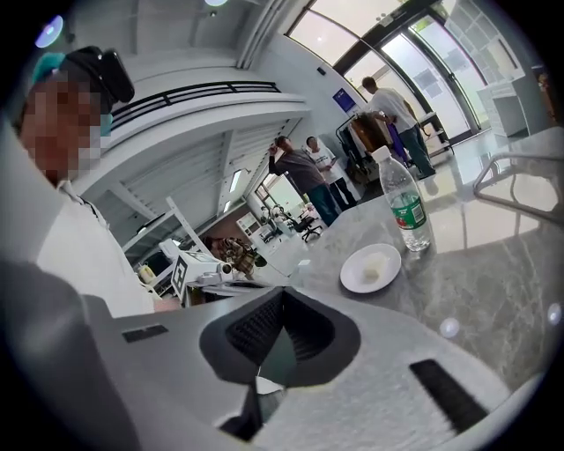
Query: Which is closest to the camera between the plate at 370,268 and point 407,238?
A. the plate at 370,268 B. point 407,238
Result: B. point 407,238
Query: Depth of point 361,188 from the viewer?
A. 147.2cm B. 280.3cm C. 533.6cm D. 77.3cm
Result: B. 280.3cm
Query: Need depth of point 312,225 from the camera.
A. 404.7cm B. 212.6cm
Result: A. 404.7cm
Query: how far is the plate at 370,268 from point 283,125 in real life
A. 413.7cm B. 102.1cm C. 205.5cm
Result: A. 413.7cm
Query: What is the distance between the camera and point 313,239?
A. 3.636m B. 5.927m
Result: A. 3.636m
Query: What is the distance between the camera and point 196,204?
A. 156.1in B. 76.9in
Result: A. 156.1in
